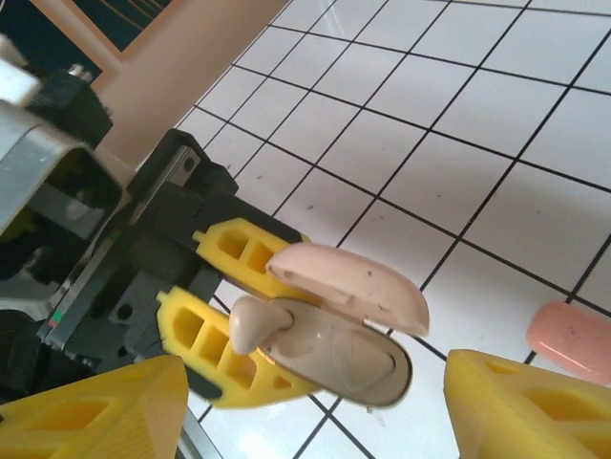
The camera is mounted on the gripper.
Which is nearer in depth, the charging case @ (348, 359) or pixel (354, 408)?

The charging case @ (348, 359).

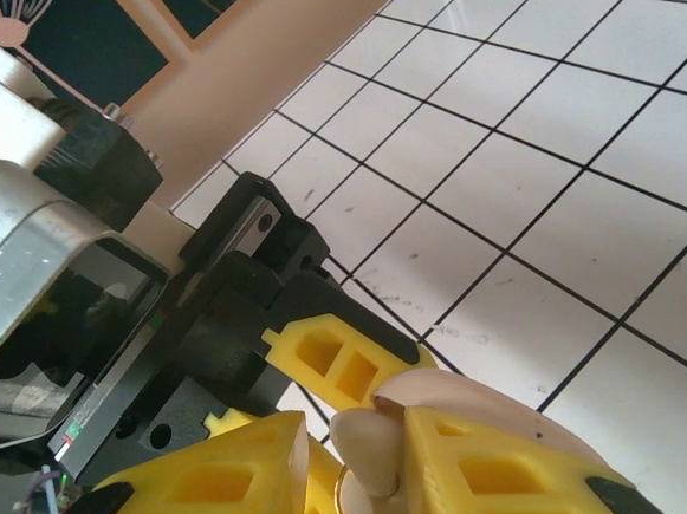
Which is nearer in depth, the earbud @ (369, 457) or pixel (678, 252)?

The earbud @ (369, 457).

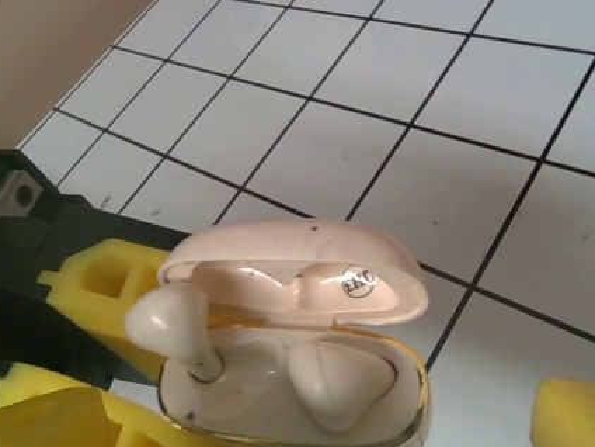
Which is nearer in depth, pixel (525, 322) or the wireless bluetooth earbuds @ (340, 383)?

The wireless bluetooth earbuds @ (340, 383).

